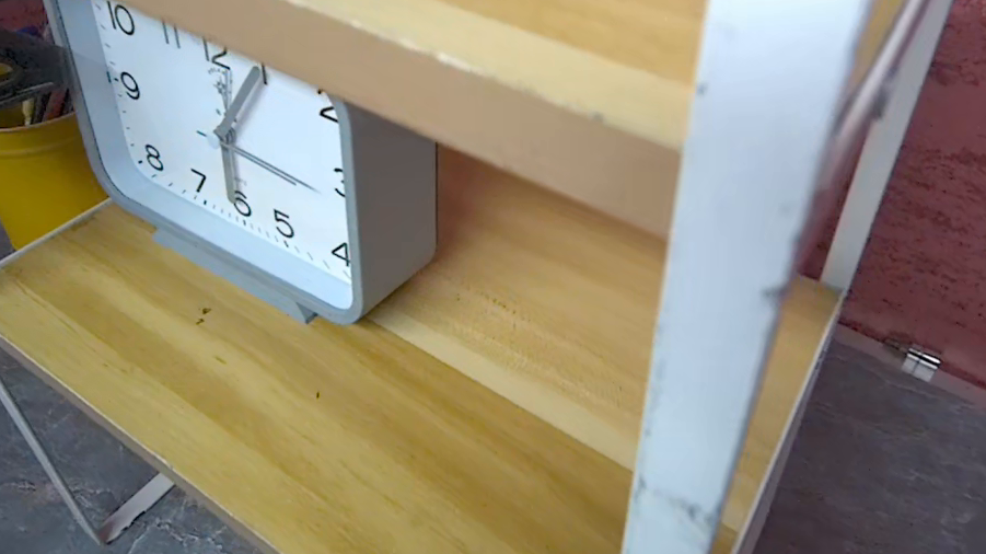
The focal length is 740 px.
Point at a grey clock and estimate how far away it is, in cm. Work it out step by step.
Pixel: (273, 181)
Opposite edges: (73, 93), (428, 259)
Span in the image = sqrt((428 - 73)^2 + (259 - 93)^2) = 392 px
Real span ≈ 15.7 cm
Distance = focal length * real span / span in the image = 740 * 15.7 / 392 = 29.6 cm
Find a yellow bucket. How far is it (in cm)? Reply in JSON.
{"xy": [24, 158], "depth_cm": 44.8}
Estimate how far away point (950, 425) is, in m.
0.464
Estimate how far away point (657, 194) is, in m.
0.077
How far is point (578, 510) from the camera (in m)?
0.230
